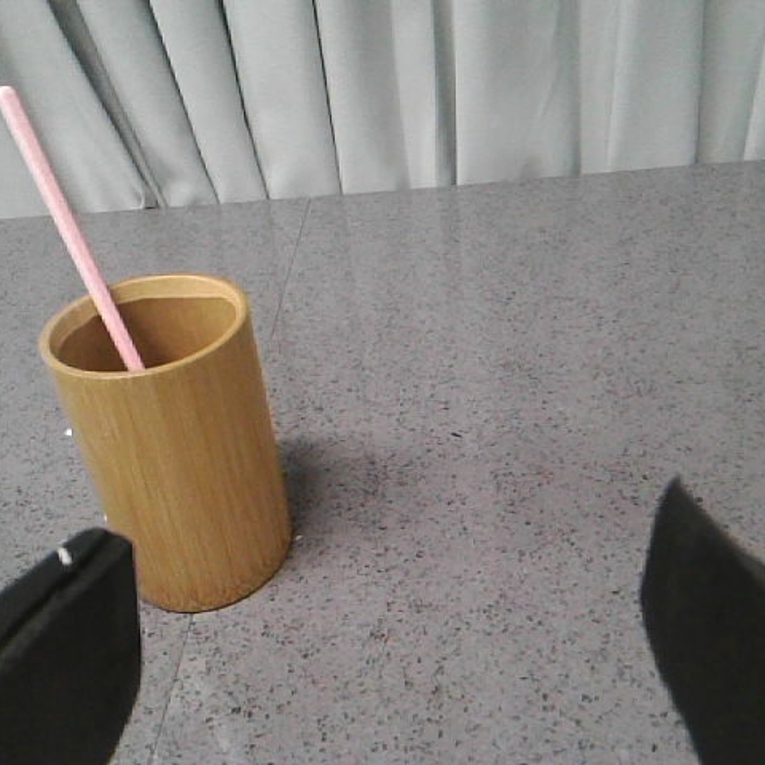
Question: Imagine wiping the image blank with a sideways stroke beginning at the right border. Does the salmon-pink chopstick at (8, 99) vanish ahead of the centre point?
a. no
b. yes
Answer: a

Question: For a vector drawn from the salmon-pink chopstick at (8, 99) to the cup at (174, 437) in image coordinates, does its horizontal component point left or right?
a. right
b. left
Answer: a

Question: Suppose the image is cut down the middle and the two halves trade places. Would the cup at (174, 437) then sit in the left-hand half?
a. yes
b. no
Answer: b

